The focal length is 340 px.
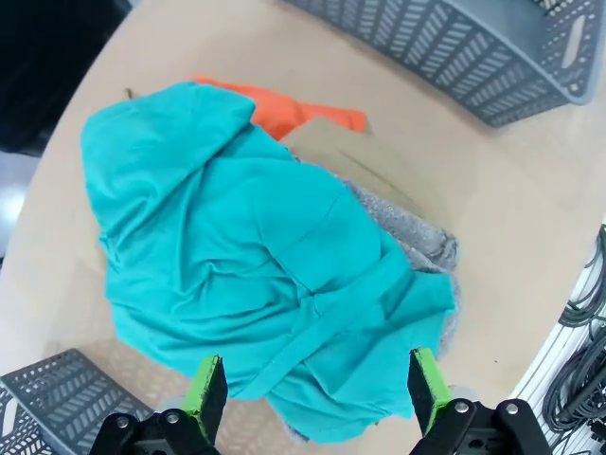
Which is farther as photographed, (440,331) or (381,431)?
(381,431)

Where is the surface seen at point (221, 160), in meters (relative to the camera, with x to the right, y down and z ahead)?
(-0.048, -0.046, 0.183)

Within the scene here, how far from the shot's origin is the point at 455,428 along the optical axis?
3.06 inches

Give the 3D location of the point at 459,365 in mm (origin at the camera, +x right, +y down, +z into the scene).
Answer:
(156, 126, 313)

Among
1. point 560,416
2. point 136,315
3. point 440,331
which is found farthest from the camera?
point 560,416

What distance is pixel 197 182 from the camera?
18.4 centimetres

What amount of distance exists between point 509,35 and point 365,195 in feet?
0.917

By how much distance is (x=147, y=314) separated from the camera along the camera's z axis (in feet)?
0.696

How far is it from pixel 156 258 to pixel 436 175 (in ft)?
0.813

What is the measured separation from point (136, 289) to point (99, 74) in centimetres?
25.4

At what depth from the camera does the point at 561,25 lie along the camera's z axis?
237 millimetres

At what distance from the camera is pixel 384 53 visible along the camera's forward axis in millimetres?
289

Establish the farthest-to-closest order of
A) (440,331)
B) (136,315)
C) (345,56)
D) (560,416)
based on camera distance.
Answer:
(560,416)
(345,56)
(136,315)
(440,331)

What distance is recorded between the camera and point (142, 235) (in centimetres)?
19.0

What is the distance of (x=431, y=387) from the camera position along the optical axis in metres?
0.100

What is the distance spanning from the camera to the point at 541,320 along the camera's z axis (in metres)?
0.311

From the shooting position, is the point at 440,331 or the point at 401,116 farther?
the point at 401,116

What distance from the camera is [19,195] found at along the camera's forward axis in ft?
3.795

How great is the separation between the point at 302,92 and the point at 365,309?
0.212m

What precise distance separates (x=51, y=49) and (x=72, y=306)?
12.08 inches

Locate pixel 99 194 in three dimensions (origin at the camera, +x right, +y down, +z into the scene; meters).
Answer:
(-0.134, -0.031, 0.191)

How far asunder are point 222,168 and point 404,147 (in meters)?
0.185

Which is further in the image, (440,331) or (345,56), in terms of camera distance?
(345,56)
